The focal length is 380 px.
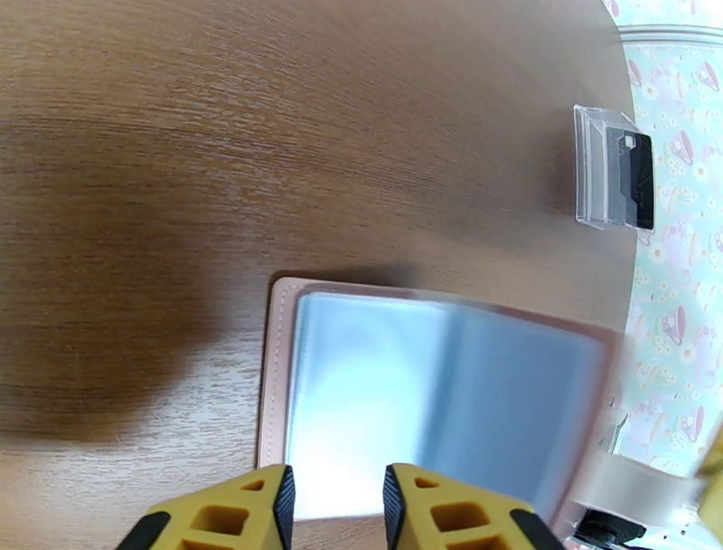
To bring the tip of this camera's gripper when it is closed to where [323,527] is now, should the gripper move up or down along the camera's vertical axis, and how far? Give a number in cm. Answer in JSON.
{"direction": "down", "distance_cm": 6.9}

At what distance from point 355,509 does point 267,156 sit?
0.162m

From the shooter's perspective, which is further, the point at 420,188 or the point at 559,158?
the point at 559,158

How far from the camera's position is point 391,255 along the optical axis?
0.154 m

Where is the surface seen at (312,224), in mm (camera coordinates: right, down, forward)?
(-11, -21, 131)

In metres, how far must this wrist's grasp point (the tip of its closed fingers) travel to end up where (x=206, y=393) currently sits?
0.056

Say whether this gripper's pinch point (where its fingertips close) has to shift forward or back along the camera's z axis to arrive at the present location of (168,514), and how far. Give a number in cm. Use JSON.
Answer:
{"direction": "back", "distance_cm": 3.0}

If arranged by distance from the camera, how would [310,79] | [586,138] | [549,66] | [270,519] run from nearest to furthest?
1. [270,519]
2. [310,79]
3. [549,66]
4. [586,138]

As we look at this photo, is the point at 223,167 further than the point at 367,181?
No

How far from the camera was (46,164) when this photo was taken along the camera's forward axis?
7.7cm

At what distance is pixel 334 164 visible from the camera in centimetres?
13.3

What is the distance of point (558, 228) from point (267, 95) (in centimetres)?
22.9

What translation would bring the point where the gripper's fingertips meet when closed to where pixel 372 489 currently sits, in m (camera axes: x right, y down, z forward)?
(0.012, 0.051, 0.076)

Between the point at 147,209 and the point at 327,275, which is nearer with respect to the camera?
the point at 147,209

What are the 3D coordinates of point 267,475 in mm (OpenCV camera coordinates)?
(-18, 44, 80)

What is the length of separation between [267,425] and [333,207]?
0.083m

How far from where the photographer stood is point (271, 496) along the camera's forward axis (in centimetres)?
7.1

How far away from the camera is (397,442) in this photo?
16.7cm

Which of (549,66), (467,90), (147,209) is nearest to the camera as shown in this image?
(147,209)

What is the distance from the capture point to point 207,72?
10.1 centimetres

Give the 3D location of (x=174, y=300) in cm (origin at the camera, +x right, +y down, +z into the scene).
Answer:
(-5.1, 0.4, 10.7)

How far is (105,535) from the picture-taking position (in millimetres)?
96

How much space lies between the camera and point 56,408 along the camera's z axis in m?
0.087

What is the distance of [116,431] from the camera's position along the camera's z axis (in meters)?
0.099

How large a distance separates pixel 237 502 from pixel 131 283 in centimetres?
6.8

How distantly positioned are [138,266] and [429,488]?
0.318 feet

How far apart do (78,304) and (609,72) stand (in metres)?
0.570
